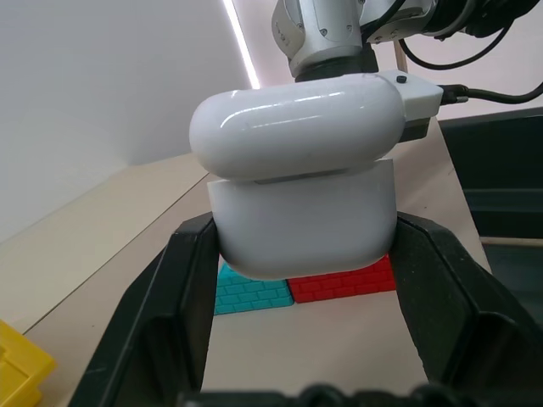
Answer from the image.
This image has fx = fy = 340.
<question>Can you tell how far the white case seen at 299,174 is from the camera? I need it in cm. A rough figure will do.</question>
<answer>8 cm</answer>
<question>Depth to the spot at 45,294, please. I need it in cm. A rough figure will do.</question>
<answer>36 cm</answer>
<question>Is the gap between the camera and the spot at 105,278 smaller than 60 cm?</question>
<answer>Yes</answer>
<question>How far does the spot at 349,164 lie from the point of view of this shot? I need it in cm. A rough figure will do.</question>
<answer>8 cm</answer>
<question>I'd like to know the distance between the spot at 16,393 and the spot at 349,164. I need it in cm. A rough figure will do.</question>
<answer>23 cm</answer>
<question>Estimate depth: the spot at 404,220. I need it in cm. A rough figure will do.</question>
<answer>9 cm</answer>
